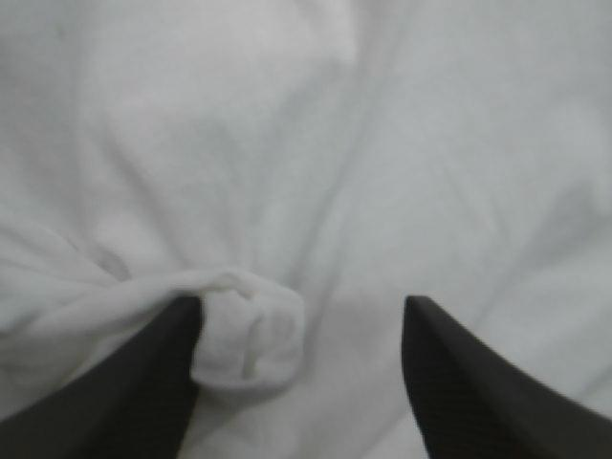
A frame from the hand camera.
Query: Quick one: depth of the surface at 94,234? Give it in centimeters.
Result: 12.4 centimeters.
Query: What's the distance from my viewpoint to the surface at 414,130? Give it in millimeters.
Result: 146 millimeters.
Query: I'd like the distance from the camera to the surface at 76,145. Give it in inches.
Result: 4.6 inches.
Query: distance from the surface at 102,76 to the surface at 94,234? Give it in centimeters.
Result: 4.1 centimeters.
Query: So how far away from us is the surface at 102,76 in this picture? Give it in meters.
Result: 0.116 meters.
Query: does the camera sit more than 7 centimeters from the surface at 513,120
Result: Yes.
